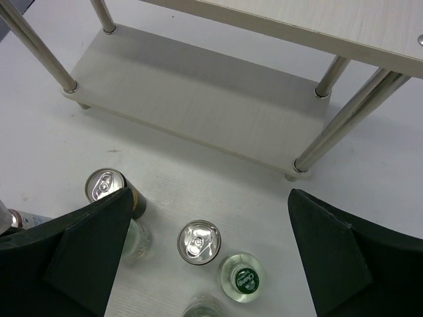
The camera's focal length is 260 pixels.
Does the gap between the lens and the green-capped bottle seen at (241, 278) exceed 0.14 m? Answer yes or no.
Yes
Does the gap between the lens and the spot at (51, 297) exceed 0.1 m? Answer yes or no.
No
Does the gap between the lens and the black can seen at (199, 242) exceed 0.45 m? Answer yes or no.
No
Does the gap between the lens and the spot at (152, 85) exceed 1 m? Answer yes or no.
No
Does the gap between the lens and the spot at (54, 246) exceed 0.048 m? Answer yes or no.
Yes
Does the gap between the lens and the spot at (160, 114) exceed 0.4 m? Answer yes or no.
Yes
